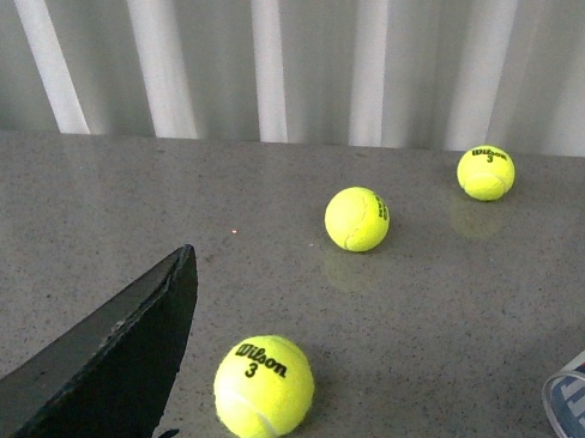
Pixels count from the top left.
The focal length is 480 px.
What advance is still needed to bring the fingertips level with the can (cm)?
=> Approximately 11.4 cm.
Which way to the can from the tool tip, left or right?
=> Right.
